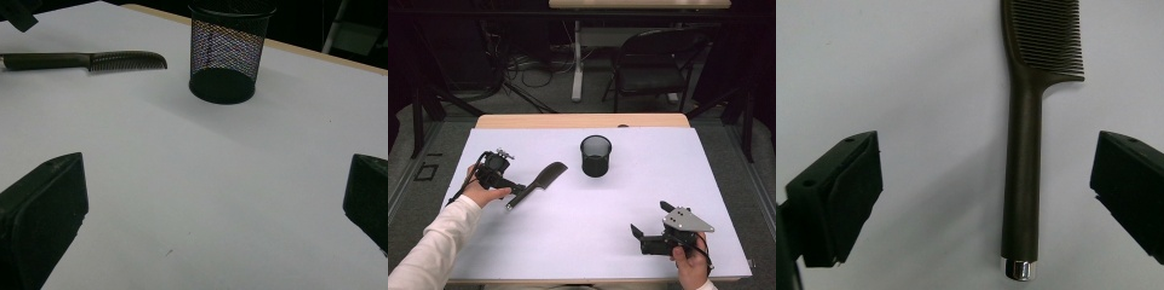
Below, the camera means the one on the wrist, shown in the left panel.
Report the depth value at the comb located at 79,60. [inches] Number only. 13.9
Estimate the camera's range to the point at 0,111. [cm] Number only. 27.6
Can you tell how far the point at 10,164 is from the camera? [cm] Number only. 22.2
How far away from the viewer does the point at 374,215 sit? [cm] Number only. 7.8
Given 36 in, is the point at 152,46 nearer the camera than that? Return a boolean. true
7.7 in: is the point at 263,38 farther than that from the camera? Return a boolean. true
